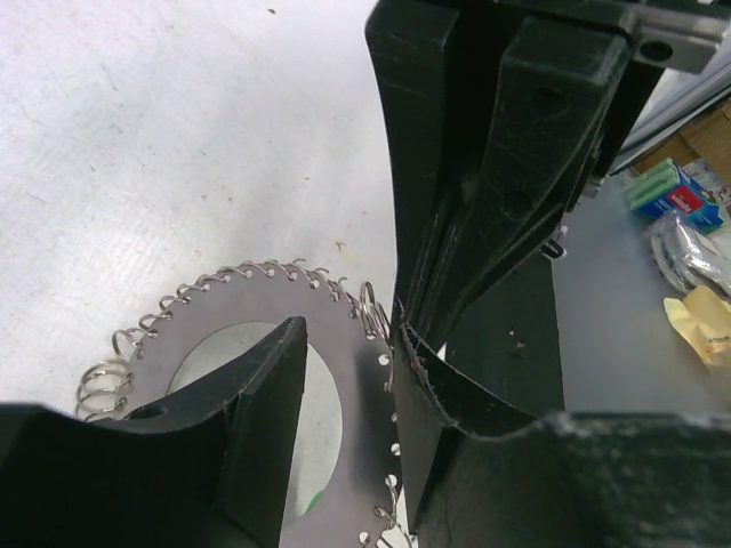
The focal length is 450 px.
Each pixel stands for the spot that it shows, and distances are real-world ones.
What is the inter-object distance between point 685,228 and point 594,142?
64.1 centimetres

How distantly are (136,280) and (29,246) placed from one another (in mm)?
53

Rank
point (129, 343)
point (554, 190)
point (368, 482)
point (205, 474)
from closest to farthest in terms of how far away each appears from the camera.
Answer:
point (205, 474), point (554, 190), point (368, 482), point (129, 343)

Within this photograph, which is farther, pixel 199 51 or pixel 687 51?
pixel 199 51

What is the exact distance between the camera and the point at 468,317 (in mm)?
380

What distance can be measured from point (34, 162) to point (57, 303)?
87 mm

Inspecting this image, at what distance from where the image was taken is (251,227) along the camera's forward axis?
0.999 feet

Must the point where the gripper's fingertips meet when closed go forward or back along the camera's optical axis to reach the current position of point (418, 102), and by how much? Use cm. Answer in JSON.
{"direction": "back", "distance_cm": 3.1}

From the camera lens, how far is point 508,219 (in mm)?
124

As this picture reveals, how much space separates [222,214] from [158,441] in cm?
26.7

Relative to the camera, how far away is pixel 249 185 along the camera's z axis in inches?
12.61

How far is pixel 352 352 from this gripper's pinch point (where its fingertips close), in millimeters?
50

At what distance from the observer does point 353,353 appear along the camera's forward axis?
0.20 m

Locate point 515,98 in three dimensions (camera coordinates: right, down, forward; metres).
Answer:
(0.034, -0.040, 0.100)

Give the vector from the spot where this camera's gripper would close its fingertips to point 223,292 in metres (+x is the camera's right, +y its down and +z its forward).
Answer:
(-0.060, -0.011, 0.059)

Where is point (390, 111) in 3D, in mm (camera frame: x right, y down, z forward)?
(8, -47, 125)

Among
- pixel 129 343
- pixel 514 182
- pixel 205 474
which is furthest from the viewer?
pixel 129 343

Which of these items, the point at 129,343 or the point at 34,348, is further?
the point at 129,343

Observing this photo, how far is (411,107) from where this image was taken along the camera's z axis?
0.396 ft

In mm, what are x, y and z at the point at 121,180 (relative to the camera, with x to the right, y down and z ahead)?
(-146, -59, 270)

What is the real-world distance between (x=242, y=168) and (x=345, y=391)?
0.20m

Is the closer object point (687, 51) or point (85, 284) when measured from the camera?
point (687, 51)

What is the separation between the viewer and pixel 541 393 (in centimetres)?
38.3

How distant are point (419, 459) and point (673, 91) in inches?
30.60

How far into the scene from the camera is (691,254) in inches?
23.49

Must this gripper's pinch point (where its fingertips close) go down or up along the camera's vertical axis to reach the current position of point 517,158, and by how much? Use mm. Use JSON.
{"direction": "up", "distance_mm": 47}

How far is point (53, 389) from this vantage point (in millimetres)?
204
